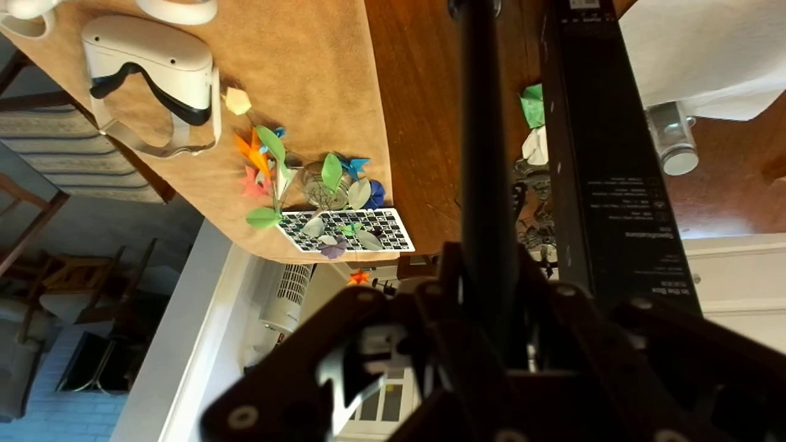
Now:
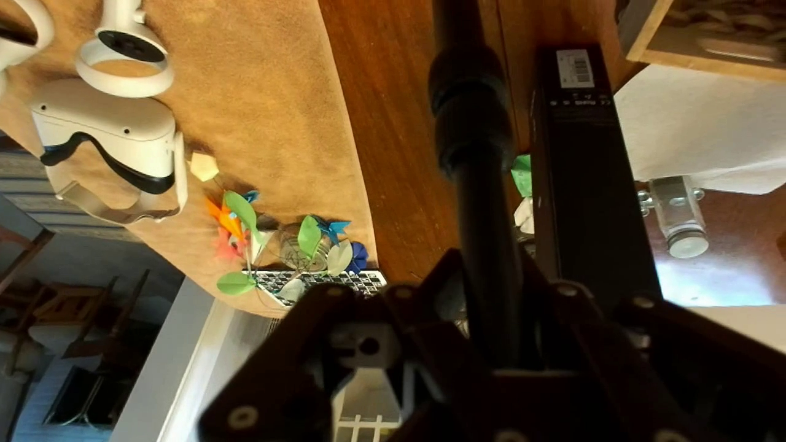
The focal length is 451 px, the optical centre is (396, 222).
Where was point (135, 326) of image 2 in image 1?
[142, 297]
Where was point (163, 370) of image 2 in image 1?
[179, 326]
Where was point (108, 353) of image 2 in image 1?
[120, 318]
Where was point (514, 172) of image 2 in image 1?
[524, 100]
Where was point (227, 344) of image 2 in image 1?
[240, 300]
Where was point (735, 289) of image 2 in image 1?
[722, 219]
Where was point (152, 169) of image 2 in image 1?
[193, 100]
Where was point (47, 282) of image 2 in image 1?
[54, 253]
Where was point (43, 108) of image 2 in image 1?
[96, 39]
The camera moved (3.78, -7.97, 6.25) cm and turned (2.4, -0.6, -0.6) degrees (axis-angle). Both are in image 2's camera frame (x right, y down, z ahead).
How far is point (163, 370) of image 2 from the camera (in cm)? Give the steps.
Same point in image 1: (179, 326)
Lens distortion: small
Without the rotation = (179, 326) rotated by (-2.4, 0.6, 0.6) degrees = (181, 343)
Disparity in y = 343 - 370 = -27 px
Pixels from centre = 343 - 222 = 121 px
Depth = (focal length · move down - pixels from centre · move ahead) / disparity = (451 · (-7.97) - 121 · 6.25) / (-27) = (-3594.47 - 756.25) / (-27) = -4350.72 / (-27) = 161.1 cm
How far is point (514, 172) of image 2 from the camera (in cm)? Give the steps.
Same point in image 1: (524, 100)
Lens distortion: small
Without the rotation = (524, 100) rotated by (-2.4, 0.6, 0.6) degrees = (529, 121)
Disparity in y = 121 - 172 = -51 px
Pixels from centre = 121 - 222 = -101 px
Depth = (focal length · move down - pixels from centre · move ahead) / disparity = (451 · (-7.97) - (-101) · 6.25) / (-51) = (-3594.47 - (-631.25)) / (-51) = -2963.22 / (-51) = 58.1 cm
